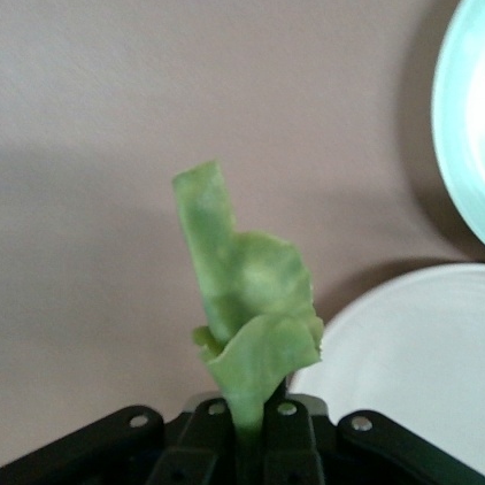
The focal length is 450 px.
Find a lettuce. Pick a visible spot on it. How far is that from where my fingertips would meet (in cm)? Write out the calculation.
Where the fingertips would meet: at (263, 389), depth ≈ 16.4 cm
Lettuce: at (262, 333), depth ≈ 12.1 cm
Forward = object depth - fingertip depth = 12.1 - 16.4 = -4.3 cm
Right of the fingertips ≈ 0.3 cm
Down from the fingertips ≈ -3.1 cm
Straight-line distance = √(forward² + right² + down²) = √((-4.3)² + 0.3² + (-3.1)²) = 5.3 cm
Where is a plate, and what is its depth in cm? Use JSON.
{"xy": [475, 354], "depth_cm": 26.6}
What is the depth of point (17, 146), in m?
0.239
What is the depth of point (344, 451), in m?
0.106
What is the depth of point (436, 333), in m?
0.262
